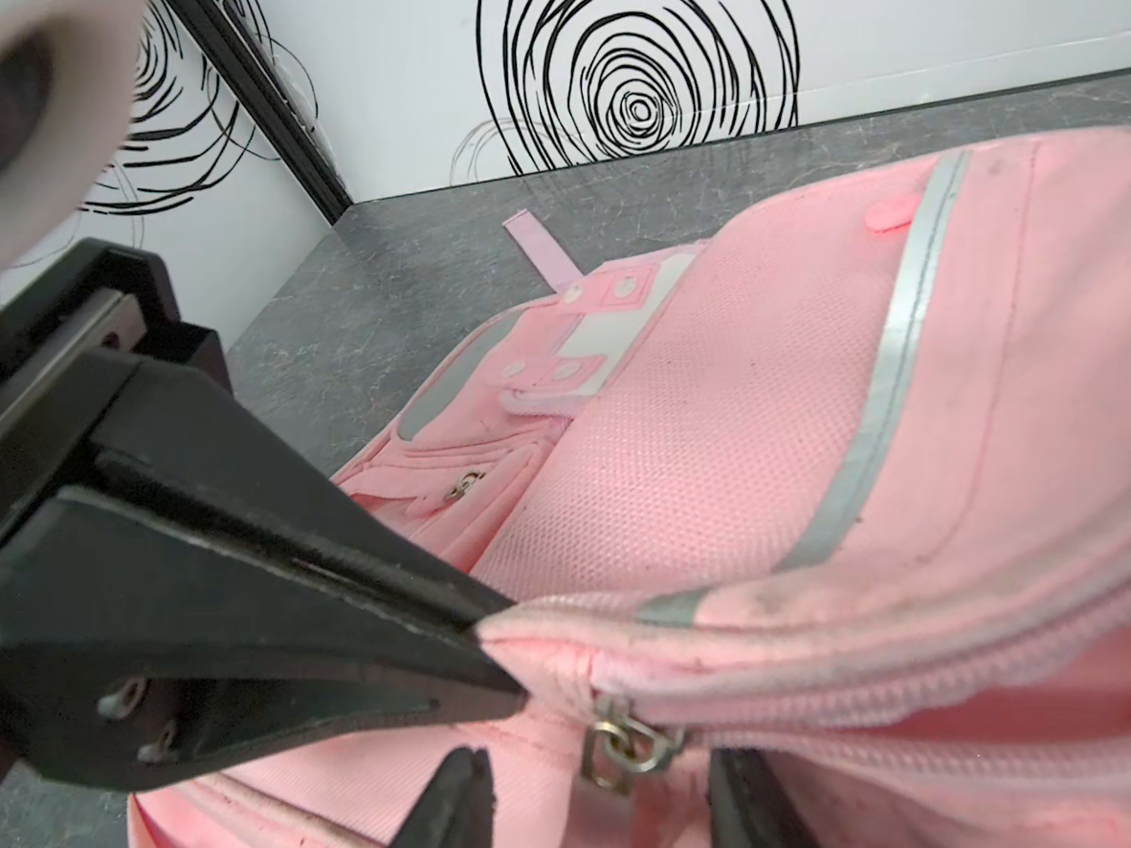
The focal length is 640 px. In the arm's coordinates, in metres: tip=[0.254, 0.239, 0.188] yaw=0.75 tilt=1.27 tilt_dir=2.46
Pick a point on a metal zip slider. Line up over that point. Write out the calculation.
Metal zip slider: at (628, 746)
Spot straight below the gripper: (603, 782)
Gap right in the image ≈ 0.006 m
Gap up in the image ≈ 0.004 m
Image right, in the arm's axes = (cos(yaw), sin(yaw)) = (cos(0.75), sin(0.75)) = (0.732, 0.682)
Image up, in the arm's axes = (-sin(yaw), cos(yaw)) = (-0.682, 0.732)
Move = gap right · image right + gap up · image up = 0.006 · (0.732, 0.682) + 0.004 · (-0.682, 0.732) = (0.002, 0.007) m
New position = tip + move = (0.254, 0.239) + (0.002, 0.007) = (0.256, 0.246) m
Length of the move = √(0.002² + 0.007²) = 0.007 m
Lined up before moving (within 0.02 m)? 0.007 < 0.02, so yes
